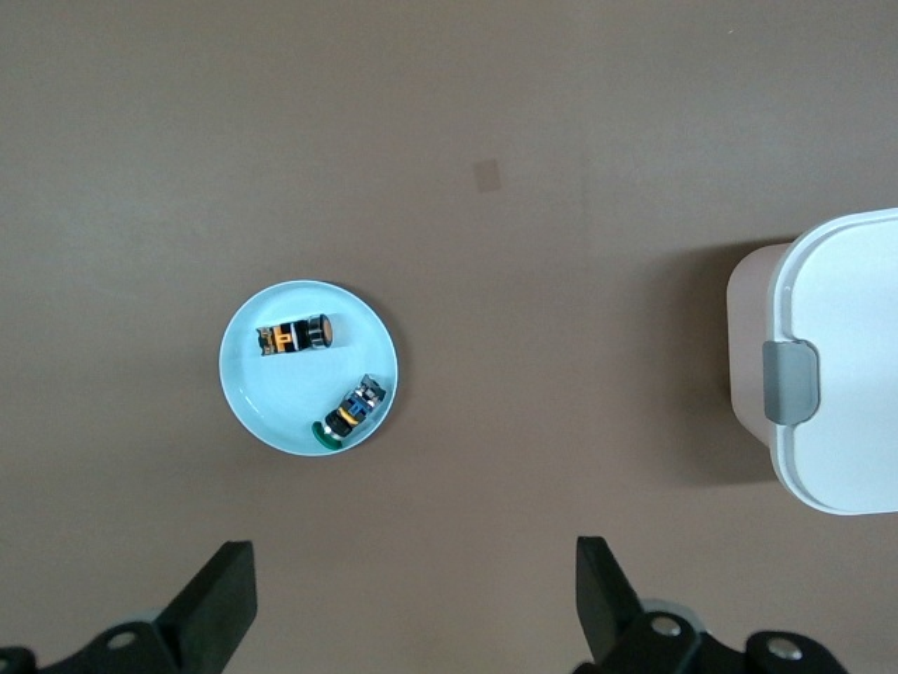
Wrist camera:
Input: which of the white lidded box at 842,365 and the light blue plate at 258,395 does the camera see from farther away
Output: the light blue plate
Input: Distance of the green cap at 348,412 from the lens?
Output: ~0.546 m
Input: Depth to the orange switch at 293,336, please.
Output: ~0.533 m
